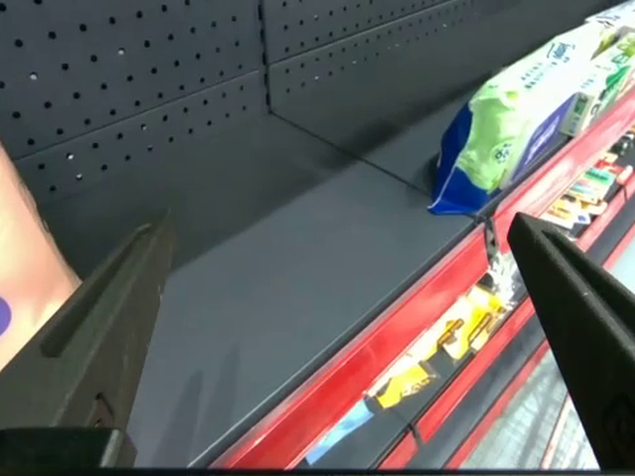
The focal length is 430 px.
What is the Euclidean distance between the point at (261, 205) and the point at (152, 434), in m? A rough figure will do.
Roughly 0.22 metres.
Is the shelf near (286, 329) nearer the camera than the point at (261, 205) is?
Yes.
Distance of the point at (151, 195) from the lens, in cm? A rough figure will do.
Close to 43 centimetres.
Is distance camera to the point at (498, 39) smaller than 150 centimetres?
Yes.
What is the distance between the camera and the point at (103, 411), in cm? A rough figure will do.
About 8 centimetres.
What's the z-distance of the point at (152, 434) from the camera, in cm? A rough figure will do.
Maybe 26 centimetres.
